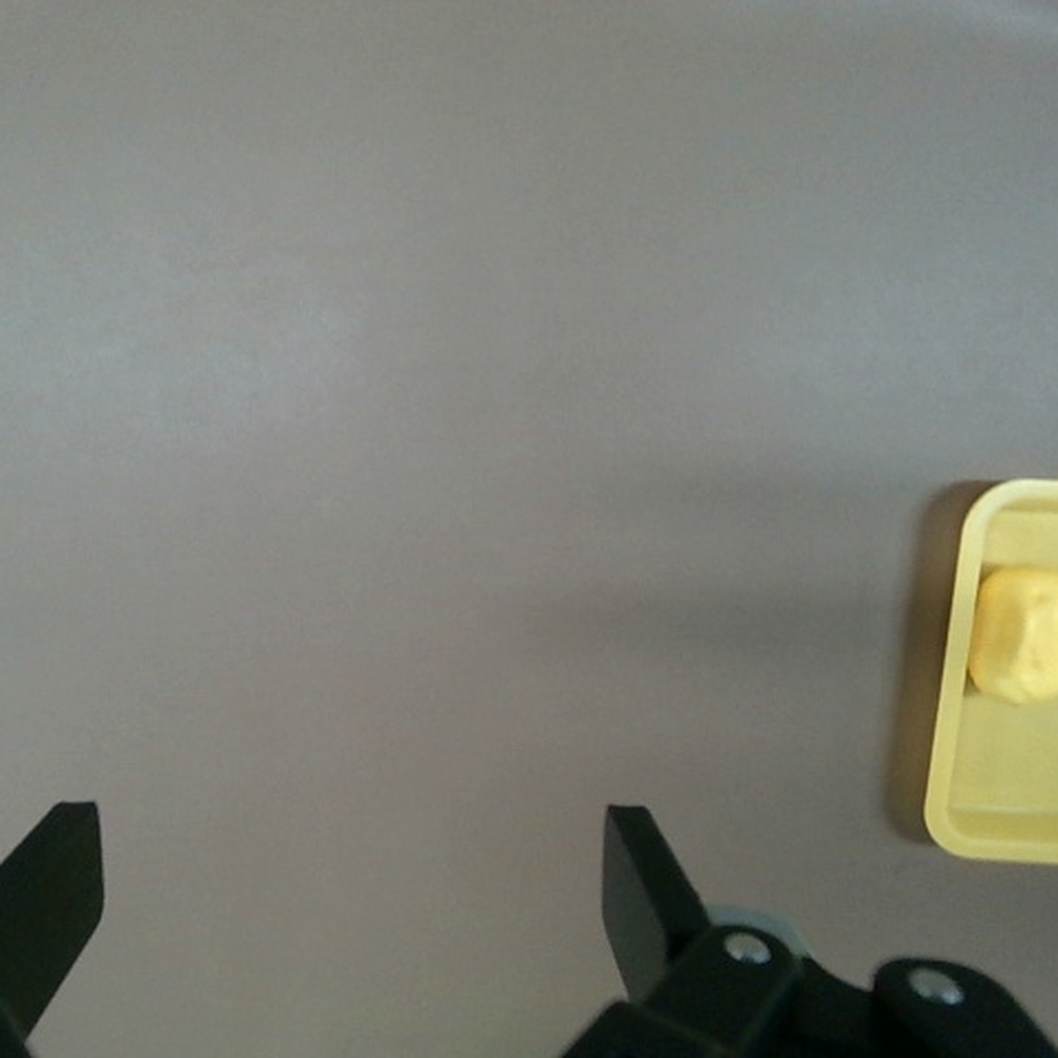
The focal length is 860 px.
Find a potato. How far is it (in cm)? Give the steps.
Pixel: (1030, 633)
Endpoints: (1020, 704), (1039, 567)
Apparent size = sqrt((1039 - 1020)^2 + (704 - 567)^2) = 138 px
True size ≈ 8.9 cm
Depth = focal length * true size / apparent size = 860 * 8.9 / 138 = 55.5 cm
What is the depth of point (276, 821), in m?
0.625
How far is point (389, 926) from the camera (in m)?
0.631
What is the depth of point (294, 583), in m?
0.598
